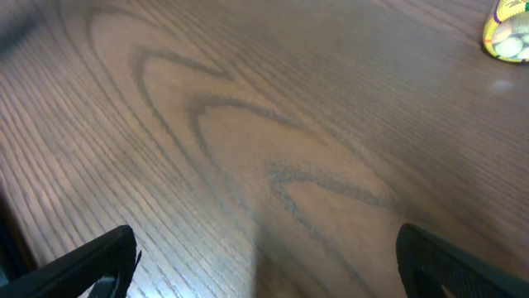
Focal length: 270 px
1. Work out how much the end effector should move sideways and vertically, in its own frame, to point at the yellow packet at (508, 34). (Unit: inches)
right 8.1, up 2.6
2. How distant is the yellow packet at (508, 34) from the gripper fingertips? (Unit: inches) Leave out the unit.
10.9
